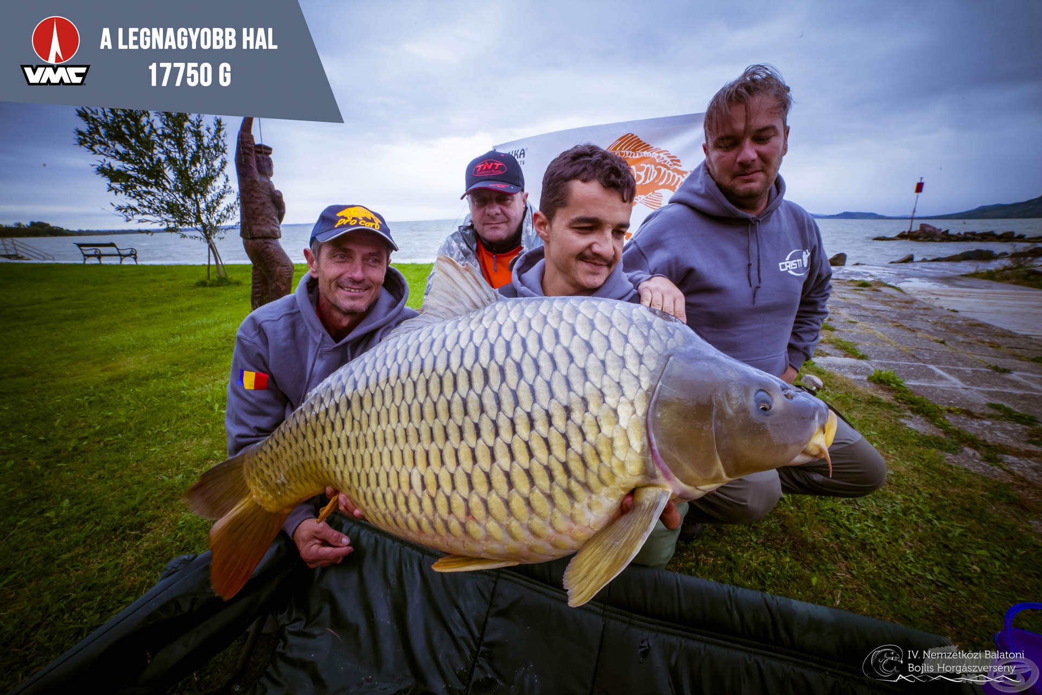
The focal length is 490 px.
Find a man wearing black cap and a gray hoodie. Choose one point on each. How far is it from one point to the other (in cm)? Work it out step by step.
Man wearing black cap: at (315, 343), depth ≈ 109.6 cm
Gray hoodie: at (297, 360), depth ≈ 110.0 cm
Gap in the image plane ≈ 5.6 cm
Depth gap = 110.0 − 109.6 = 0.4 cm
Distance = √(gap in the image plane² + depth gap²) = √(5.6² + 0.4²) = 5.6 cm
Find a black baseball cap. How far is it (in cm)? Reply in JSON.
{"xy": [350, 223], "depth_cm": 110.3}
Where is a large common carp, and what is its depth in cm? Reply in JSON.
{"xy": [515, 434], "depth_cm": 65.1}
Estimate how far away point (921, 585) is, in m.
1.042
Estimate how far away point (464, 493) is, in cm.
67.2
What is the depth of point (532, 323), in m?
0.680
